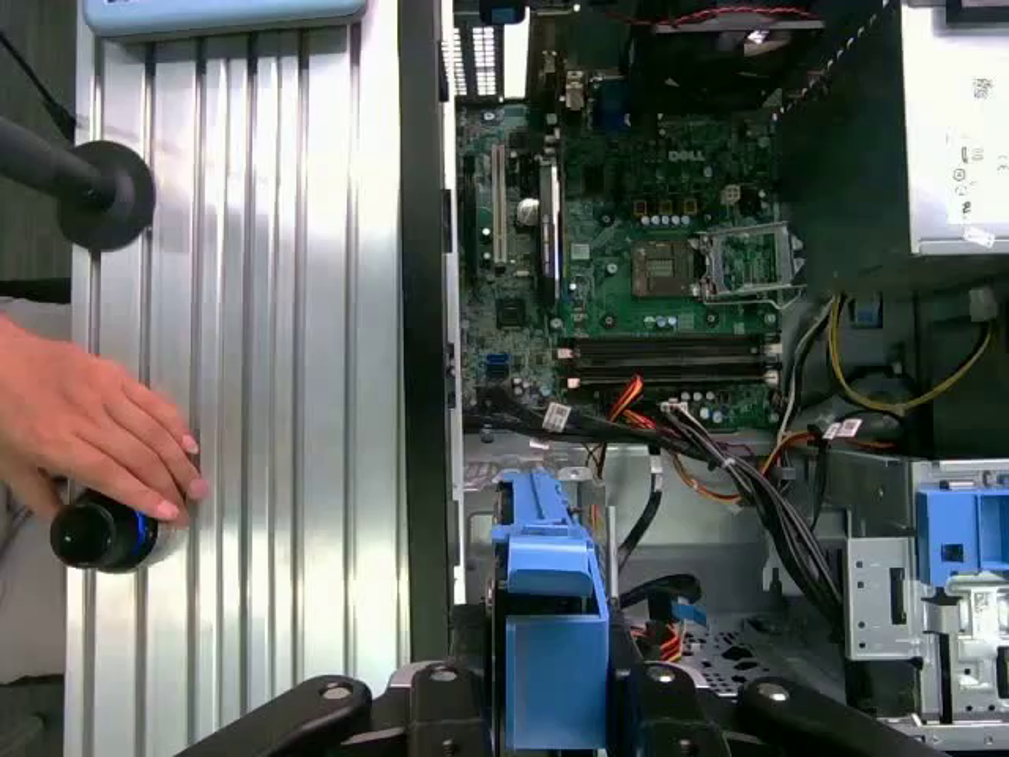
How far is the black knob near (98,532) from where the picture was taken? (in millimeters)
421 mm

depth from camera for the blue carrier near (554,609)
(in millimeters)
130 mm

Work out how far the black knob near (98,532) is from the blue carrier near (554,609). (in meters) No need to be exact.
0.41 m

